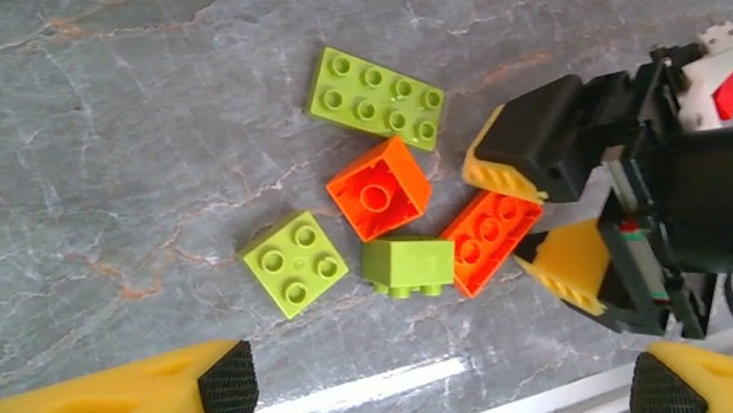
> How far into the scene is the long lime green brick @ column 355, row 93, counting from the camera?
roughly 24.7cm
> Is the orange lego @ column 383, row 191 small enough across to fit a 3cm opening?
no
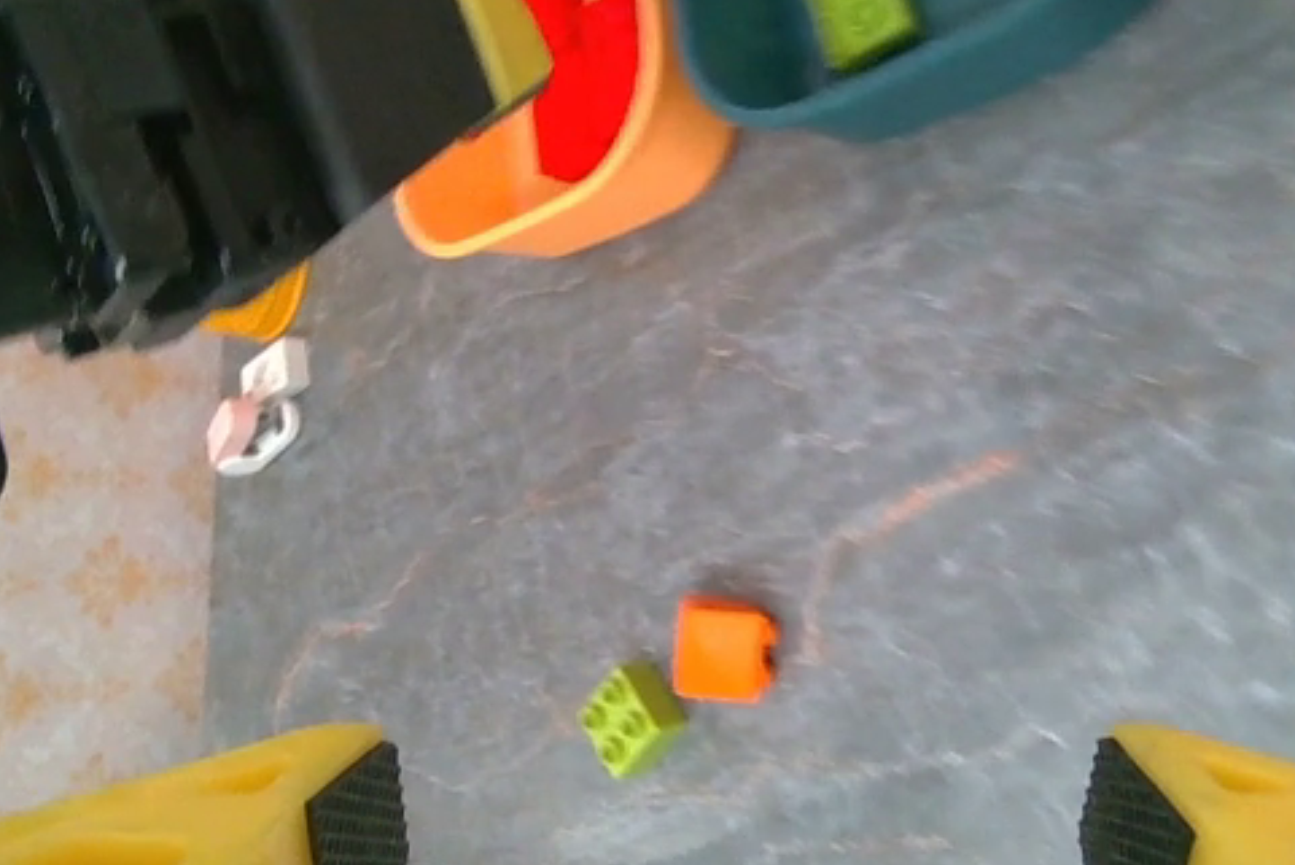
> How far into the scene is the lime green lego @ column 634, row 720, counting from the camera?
roughly 40.5cm
